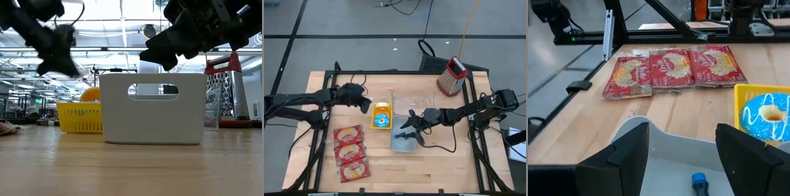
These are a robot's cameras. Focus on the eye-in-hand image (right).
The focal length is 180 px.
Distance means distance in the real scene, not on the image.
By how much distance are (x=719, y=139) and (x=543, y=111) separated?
1.943 m

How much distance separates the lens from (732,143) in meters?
0.082

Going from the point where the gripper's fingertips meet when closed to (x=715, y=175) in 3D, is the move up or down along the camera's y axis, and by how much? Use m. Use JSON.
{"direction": "down", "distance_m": 0.078}

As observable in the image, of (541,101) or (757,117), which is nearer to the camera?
(757,117)

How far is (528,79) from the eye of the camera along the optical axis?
7.177 ft

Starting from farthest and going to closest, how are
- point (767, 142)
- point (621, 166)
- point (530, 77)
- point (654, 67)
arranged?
point (530, 77), point (654, 67), point (767, 142), point (621, 166)

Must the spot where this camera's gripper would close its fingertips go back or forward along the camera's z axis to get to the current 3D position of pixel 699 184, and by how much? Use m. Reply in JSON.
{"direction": "forward", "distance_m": 0.094}

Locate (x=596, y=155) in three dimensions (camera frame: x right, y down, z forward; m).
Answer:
(-0.023, 0.021, 0.065)

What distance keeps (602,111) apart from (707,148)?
221 mm

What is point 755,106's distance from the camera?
0.745 feet

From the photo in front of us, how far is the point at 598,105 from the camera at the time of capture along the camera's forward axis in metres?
0.359

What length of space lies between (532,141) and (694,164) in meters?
0.280

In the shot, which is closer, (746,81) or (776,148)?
(776,148)

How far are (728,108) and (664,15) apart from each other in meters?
0.326

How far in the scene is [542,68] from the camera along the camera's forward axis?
93.97 inches

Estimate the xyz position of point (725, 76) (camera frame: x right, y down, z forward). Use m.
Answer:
(0.134, -0.043, 0.348)

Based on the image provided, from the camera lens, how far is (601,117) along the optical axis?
1.092 ft

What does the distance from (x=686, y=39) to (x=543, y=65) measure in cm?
255.8

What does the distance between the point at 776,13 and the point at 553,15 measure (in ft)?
6.447

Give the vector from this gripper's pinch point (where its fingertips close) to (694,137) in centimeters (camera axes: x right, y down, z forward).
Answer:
(4.1, 4.2, 16.0)

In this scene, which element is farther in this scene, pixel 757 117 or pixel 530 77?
pixel 530 77

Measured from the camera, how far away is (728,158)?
0.086 metres

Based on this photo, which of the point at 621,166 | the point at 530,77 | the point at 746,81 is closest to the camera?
the point at 621,166

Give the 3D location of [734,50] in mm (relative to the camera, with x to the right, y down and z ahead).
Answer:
(195, -122, 447)

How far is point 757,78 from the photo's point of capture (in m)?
0.354

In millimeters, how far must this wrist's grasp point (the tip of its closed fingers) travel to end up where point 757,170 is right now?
51

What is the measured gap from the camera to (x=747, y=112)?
0.225 m
